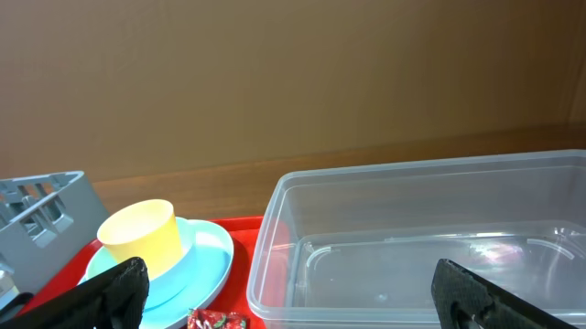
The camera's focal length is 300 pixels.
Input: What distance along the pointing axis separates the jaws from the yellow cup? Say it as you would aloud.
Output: Eighteen centimetres.
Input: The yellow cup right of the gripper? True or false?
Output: False.
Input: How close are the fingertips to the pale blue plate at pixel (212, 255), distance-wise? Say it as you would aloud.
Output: Thirty centimetres.
